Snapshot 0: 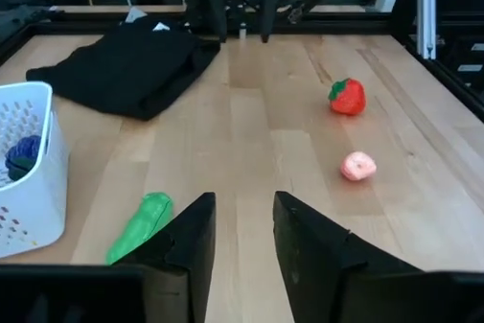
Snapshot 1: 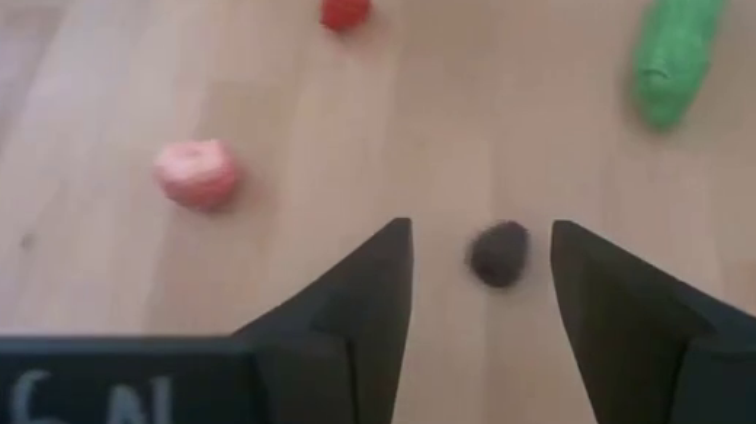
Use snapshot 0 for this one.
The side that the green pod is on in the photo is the left.
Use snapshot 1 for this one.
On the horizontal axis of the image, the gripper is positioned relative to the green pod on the left.
